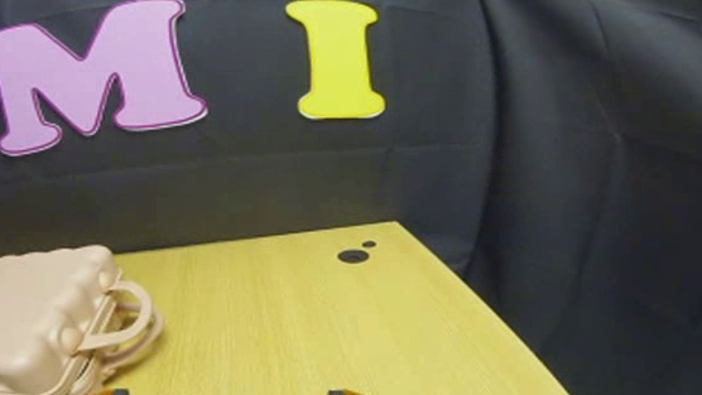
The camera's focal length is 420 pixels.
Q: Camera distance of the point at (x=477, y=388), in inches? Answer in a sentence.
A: The distance between the lens and the point at (x=477, y=388) is 16.4 in.
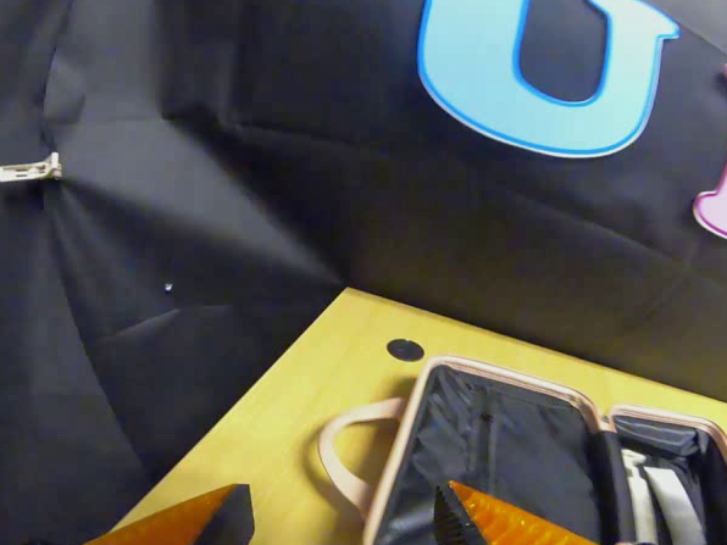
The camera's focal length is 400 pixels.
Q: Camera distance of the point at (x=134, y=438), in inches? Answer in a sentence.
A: The distance between the lens and the point at (x=134, y=438) is 18.6 in.
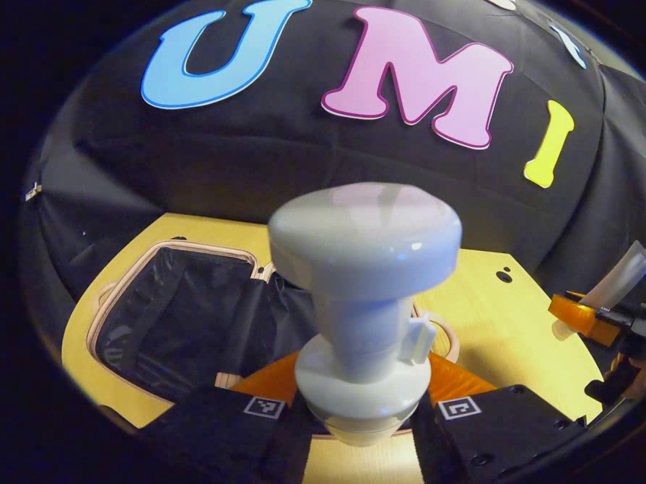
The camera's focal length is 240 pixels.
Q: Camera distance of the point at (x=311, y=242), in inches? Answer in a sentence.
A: The distance between the lens and the point at (x=311, y=242) is 1.9 in.
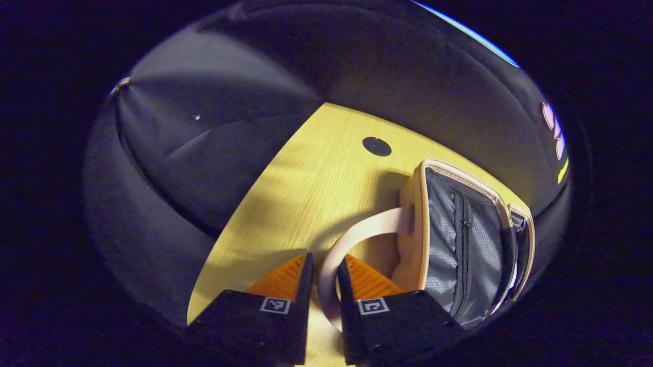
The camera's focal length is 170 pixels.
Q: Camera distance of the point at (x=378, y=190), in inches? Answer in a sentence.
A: The distance between the lens and the point at (x=378, y=190) is 8.8 in.
